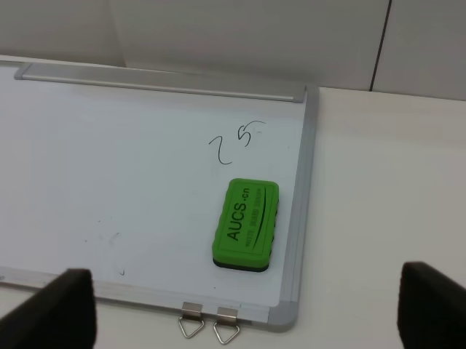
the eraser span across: 5.7 centimetres.
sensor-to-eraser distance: 44.8 centimetres.
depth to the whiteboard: 56.7 centimetres.
